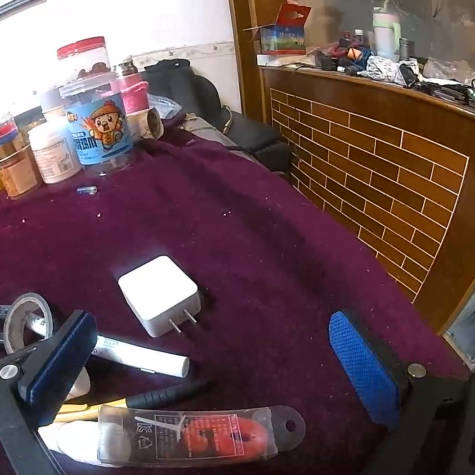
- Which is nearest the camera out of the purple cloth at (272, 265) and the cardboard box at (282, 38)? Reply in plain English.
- When the purple cloth at (272, 265) and the cardboard box at (282, 38) are compared by distance to the camera, the closer is the purple cloth.
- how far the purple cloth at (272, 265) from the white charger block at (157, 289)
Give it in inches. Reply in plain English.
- The actual distance between the purple cloth at (272, 265) and the white charger block at (157, 289) is close to 3.7 in.
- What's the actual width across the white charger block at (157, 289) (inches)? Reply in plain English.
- A grasp on the white charger block at (157, 289) requires a jaw opening of about 1.8 in.
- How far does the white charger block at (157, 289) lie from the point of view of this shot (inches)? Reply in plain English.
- The camera depth at the white charger block at (157, 289) is 7.4 in.
